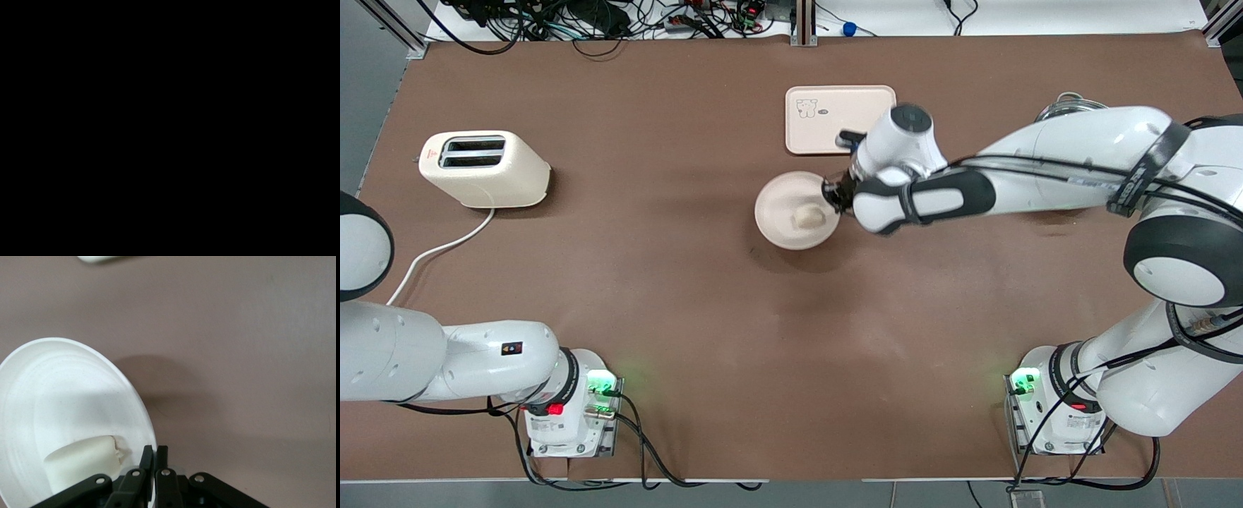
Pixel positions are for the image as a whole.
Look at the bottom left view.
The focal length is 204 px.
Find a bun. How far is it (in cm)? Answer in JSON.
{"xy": [81, 463], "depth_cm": 17.5}
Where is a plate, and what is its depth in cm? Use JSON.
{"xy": [63, 392], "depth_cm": 19.7}
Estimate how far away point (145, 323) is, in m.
0.25
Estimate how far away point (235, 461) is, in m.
0.23
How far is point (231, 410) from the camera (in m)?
0.23
